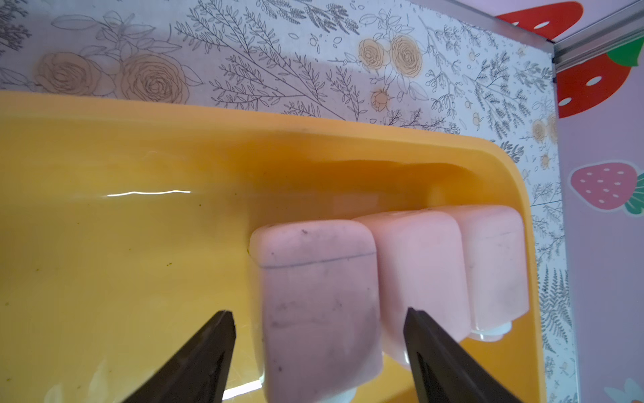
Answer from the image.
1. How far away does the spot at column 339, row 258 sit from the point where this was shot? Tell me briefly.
Roughly 3.7 inches from the viewpoint.
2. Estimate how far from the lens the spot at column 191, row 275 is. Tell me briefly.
Approximately 5.7 inches.
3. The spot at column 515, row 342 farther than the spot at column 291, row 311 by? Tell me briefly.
Approximately 3.1 inches.
